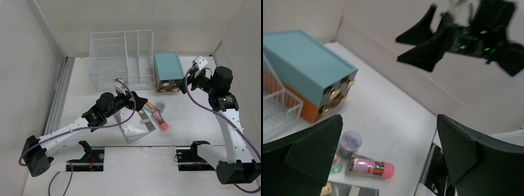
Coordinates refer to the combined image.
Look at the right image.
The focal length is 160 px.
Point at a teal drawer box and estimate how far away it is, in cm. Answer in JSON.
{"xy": [308, 66], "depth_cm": 41.7}
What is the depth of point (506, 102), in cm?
68.5
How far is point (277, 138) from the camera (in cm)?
40.0
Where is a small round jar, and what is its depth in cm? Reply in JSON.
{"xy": [349, 143], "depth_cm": 43.8}
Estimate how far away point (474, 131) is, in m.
0.098
